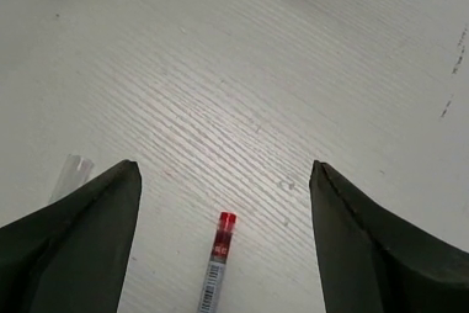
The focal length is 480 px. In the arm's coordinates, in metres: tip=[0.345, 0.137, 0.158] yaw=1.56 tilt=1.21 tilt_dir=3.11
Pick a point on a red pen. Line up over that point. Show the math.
Red pen: pixel (206, 311)
Spot straight below the gripper: (220, 225)
Error right in the picture ~ -0.007 m
Error up in the picture ~ -0.047 m
Picture right, in the arm's axes = (cos(yaw), sin(yaw)) = (cos(1.56), sin(1.56)) = (0.011, 1.000)
Picture up, in the arm's axes = (-sin(yaw), cos(yaw)) = (-1.000, 0.011)
Move = error right * picture right + error up * picture up = -0.007 * (0.011, 1.000) + (-0.047) * (-1.000, 0.011) = (0.047, -0.008) m
Goal = tip + move = (0.345, 0.137) + (0.047, -0.008) = (0.392, 0.129) m
Distance to move = sqrt(0.047**2 + (-0.008)**2) = 0.048 m
Lined up to begin with (within 0.02 m)? 0.048 >= 0.02, so no
